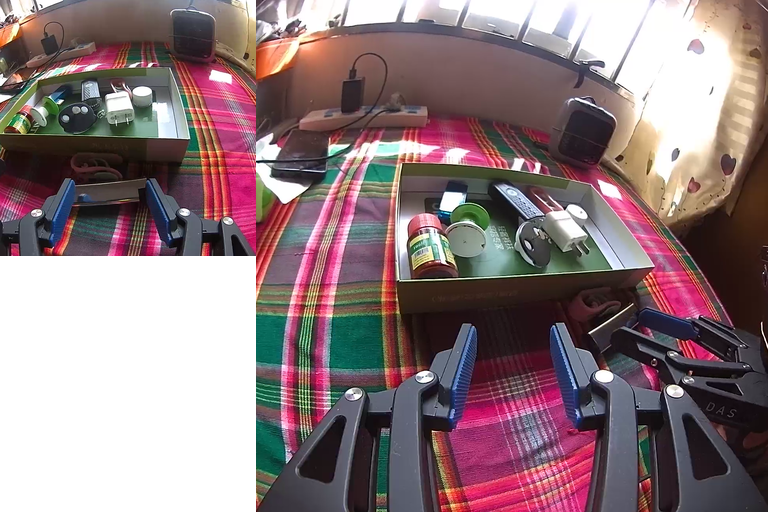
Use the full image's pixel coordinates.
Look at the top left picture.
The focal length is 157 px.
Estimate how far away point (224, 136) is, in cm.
15.3
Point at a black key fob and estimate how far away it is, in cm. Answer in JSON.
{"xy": [76, 118], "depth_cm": 18.8}
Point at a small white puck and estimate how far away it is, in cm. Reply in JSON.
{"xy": [143, 96], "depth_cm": 19.3}
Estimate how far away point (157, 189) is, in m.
0.098
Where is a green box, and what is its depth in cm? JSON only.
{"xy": [89, 145], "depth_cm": 14.7}
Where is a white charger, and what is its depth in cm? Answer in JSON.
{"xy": [119, 108], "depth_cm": 18.1}
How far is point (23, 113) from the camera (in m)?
0.201
